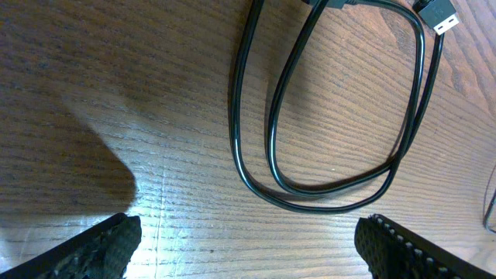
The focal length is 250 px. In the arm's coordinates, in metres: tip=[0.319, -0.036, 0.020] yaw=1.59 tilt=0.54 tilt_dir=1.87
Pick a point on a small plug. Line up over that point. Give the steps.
Small plug: at (436, 11)
Going straight down, the gripper lands at: (214, 190)
Offset right in the image: about 0.143 m
Offset up in the image: about 0.090 m
Image right, in the arm's axes = (cos(yaw), sin(yaw)) = (cos(1.59), sin(1.59)) = (-0.019, 1.000)
Image up, in the arm's axes = (-sin(yaw), cos(yaw)) = (-1.000, -0.019)
Move = offset right * image right + offset up * image up = 0.143 * (-0.019, 1.000) + 0.090 * (-1.000, -0.019) = (-0.093, 0.141) m
Goal = tip + move = (0.319, -0.036) + (-0.093, 0.141) = (0.226, 0.105) m
Distance to move = sqrt((-0.093)^2 + 0.141^2) = 0.169 m
Lined up before the move (within 0.02 m)? 0.169 >= 0.02, so no
